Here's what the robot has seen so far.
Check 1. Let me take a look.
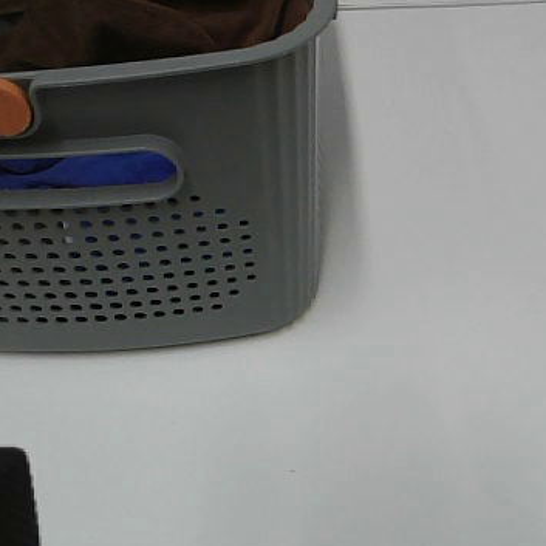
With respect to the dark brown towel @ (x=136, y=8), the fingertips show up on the right side of the frame.
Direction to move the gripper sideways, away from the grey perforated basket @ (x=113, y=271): right.
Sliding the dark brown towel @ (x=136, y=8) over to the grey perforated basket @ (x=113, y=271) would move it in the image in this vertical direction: down.
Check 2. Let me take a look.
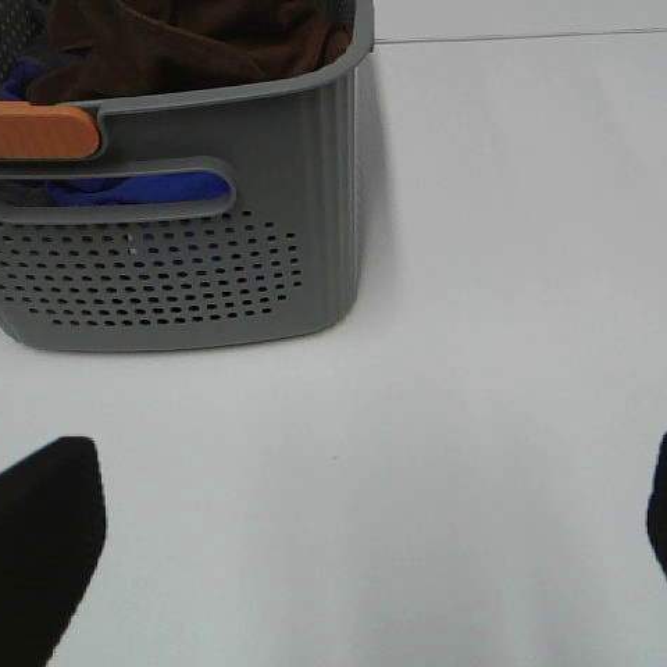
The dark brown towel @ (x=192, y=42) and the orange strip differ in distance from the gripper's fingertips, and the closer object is the orange strip.
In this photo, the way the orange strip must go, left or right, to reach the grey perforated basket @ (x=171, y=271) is right.
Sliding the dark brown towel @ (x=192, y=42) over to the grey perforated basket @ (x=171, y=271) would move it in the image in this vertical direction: down.
